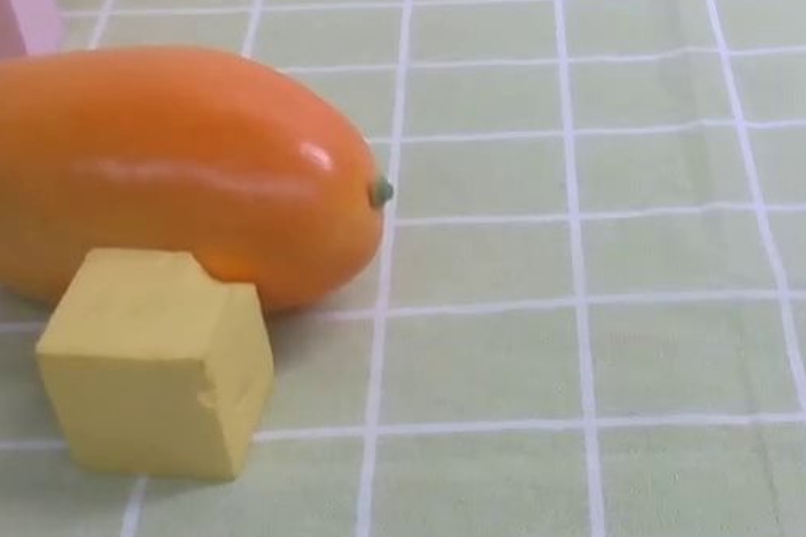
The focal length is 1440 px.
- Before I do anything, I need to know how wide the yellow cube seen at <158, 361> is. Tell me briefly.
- Somewhere near 2.0 inches.
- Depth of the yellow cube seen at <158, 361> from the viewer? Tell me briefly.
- Roughly 11.3 inches from the viewpoint.
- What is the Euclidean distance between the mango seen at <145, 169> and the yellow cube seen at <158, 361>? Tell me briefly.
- ~1.9 inches
